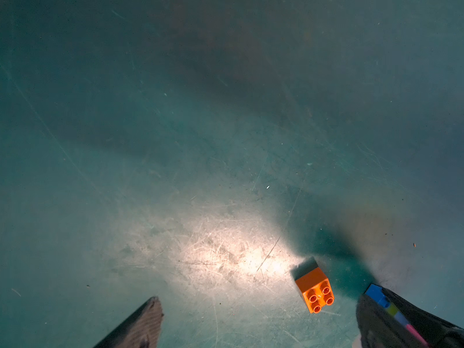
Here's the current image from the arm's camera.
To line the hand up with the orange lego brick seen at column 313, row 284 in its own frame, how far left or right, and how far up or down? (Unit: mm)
right: 58 mm; down: 97 mm

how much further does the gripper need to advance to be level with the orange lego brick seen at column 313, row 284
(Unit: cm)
approximately 7.8 cm

